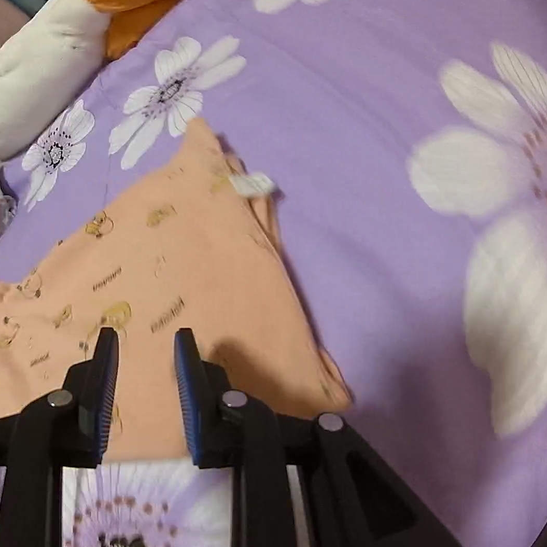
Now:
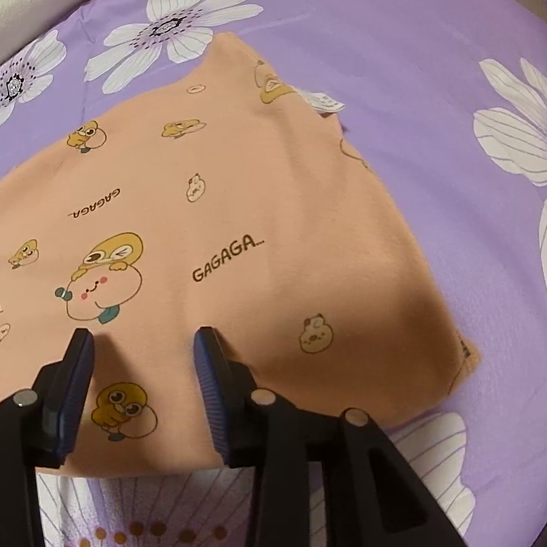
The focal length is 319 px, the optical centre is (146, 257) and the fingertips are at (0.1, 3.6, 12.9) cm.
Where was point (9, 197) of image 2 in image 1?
[51, 273]
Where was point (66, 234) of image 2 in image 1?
[88, 302]
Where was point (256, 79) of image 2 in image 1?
[210, 170]
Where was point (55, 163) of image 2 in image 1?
[80, 247]
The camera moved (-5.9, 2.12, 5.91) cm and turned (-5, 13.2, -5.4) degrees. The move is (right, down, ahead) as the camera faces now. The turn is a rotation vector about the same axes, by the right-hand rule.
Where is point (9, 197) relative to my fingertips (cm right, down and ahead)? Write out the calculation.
Same point in image 1: (51, 273)
Lens distortion: too large to triangulate
Depth ≈ 20.9 cm
Right of the camera ≈ -9.8 cm
Down from the camera ≈ -4.3 cm
From the fingertips = (right, down, depth) - fingertips = (-9.8, -4.3, 20.9) - (0.1, 3.6, 12.9) = (-9.9, -7.9, 8.0) cm
Between the fingers? no
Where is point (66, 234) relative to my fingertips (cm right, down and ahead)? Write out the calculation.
Same point in image 1: (88, 302)
Lens distortion: small
Without the rotation = (88, 302) rotated by (5, -13.2, 5.4) degrees = (5, 266)
Shift in x = 5 - 66 = -61 px
Pixels from centre = 5 - 146 = -141 px
Depth = (focal length * move right - pixels from centre * move ahead) / shift = (319 * (-5.9) - (-141) * 5.91) / (-61) = (-1882.1 - (-833.31)) / (-61) = -1048.79 / (-61) = 17.2 cm
Right of the camera = (x - centre x) * depth / focal length = (66 - 146) * 17.2 / 319 = -4.3 cm
Down from the camera = (y - centre y) * depth / focal length = (234 - 257) * 17.2 / 319 = -1.2 cm
From the fingertips = (right, down, depth) - fingertips = (-4.3, -1.2, 17.2) - (0.1, 3.6, 12.9) = (-4.4, -4.8, 4.3) cm
Between the fingers? no
